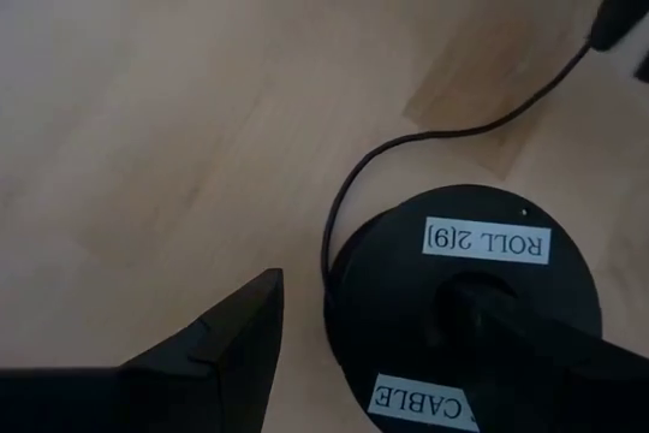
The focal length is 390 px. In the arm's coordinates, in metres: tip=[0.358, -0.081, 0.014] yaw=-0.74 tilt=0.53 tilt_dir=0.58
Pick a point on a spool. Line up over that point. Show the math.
Spool: at (465, 289)
Where the gripper would land: (360, 288)
Offset right in the image ~ 0.021 m
Offset up in the image ~ 0.000 m
Image right, in the arm's axes = (cos(yaw), sin(yaw)) = (cos(-0.74), sin(-0.74)) = (0.738, -0.674)
Image up, in the arm's axes = (-sin(yaw), cos(yaw)) = (0.674, 0.738)
Move = offset right * image right + offset up * image up = 0.021 * (0.738, -0.674) + 0.000 * (0.674, 0.738) = (0.015, -0.014) m
Goal = tip + move = (0.358, -0.081) + (0.015, -0.014) = (0.373, -0.095) m
Distance to move = sqrt(0.015**2 + (-0.014)**2) = 0.021 m
Already lined up (within 0.02 m)? 0.021 >= 0.02, so no
